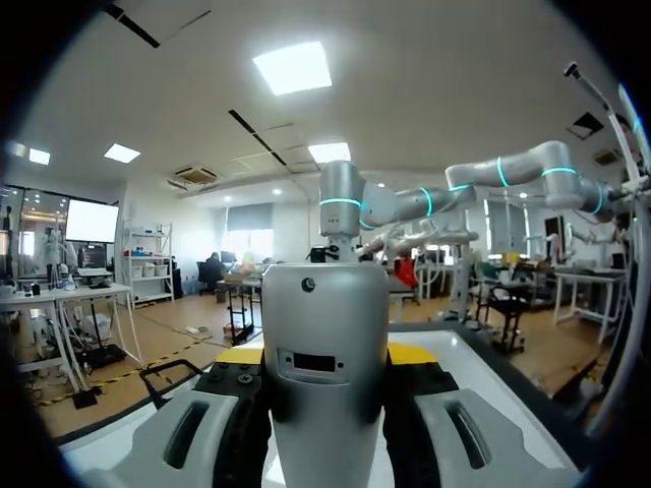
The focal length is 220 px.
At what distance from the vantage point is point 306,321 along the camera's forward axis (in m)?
0.07

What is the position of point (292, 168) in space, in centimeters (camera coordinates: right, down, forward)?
(-70.4, -154.3, 373.4)

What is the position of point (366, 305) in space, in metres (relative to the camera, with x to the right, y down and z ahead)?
(0.013, 0.020, 0.076)

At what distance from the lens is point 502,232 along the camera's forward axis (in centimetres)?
370.2

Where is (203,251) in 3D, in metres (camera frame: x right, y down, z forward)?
(-3.313, 0.000, 4.956)

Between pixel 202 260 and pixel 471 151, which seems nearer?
pixel 471 151

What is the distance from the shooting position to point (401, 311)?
4.887 ft

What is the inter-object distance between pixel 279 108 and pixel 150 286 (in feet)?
14.10

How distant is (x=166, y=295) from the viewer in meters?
3.64

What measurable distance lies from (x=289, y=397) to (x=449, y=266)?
484.8cm

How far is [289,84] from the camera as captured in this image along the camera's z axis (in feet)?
5.07

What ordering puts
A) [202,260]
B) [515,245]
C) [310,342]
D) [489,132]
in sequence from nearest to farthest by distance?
1. [310,342]
2. [489,132]
3. [515,245]
4. [202,260]

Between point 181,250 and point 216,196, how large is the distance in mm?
1566

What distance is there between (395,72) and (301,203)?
3.94 meters

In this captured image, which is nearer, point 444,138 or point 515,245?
point 444,138

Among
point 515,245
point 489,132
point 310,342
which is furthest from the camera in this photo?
point 515,245

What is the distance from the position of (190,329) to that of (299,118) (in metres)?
3.10

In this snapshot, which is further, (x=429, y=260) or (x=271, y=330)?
(x=429, y=260)

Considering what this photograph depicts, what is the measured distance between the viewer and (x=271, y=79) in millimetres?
1433

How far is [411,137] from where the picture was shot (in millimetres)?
2580

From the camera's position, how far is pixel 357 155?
3.25 m

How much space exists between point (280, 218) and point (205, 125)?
10.465 ft

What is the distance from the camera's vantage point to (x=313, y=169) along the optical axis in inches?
151.93
